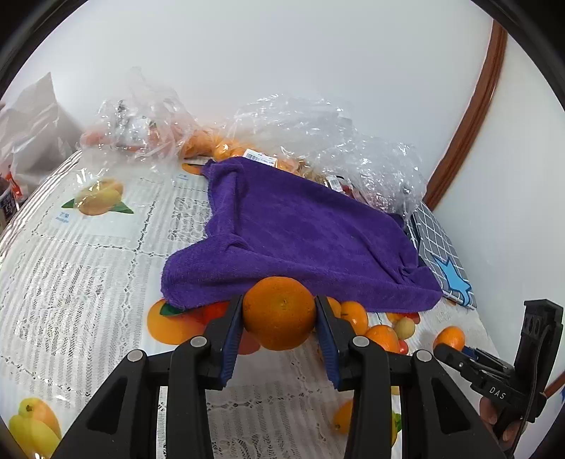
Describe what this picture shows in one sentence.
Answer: A black gripper holds an orange fruit over a table with a patterned cloth, a purple towel, more fruit and clear plastic bags.
Say the depth of the point at (103, 213). (Unit: metres)
Answer: ~0.164m
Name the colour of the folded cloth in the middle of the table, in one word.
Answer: Purple
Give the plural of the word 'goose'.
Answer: It is 'geese'.
How much extra depth does the point at (143, 139) have over the point at (149, 370) (metres)?
Answer: ~0.163m
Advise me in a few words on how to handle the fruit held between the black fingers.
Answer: Grip gently, without squeezing.
Tell me the distance from the camera to the purple towel at (300, 240). (Unit: metres)
Answer: ~0.263m
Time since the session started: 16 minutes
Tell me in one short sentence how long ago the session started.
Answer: The session started 16 minutes ago.
